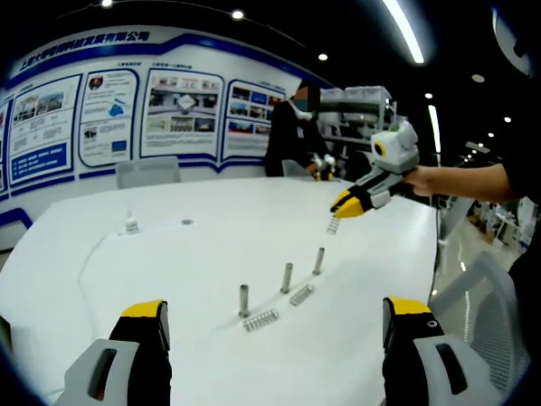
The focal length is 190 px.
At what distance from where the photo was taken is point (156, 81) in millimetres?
1514

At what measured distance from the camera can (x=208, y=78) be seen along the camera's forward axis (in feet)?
6.141

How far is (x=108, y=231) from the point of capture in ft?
1.295

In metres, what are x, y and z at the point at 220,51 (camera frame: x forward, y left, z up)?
(1.807, 0.638, 1.942)

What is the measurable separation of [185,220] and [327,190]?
3.003 feet

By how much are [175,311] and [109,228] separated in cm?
39.0

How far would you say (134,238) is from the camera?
395mm

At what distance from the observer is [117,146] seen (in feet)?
4.841

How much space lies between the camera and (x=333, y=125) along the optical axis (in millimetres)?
2355

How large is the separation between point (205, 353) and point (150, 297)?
135 mm

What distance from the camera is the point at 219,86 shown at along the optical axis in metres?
1.998

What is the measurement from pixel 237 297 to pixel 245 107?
2499 mm

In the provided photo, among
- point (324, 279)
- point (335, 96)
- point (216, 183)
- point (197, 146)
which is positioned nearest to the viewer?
point (324, 279)

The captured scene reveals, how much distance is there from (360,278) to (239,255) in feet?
0.871

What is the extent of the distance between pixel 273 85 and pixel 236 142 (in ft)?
3.485

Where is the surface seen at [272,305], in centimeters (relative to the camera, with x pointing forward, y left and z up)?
(27.1, -0.3, -16.0)

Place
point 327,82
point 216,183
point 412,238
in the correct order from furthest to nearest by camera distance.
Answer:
point 327,82, point 216,183, point 412,238

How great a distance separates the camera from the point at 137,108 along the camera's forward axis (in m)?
1.495

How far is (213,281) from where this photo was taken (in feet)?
1.010

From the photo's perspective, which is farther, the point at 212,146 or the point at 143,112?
the point at 212,146

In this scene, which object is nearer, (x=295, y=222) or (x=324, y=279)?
(x=324, y=279)

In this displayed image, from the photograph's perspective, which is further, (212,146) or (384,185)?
(212,146)

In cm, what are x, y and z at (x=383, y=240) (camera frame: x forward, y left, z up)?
(52.9, -36.1, -11.8)
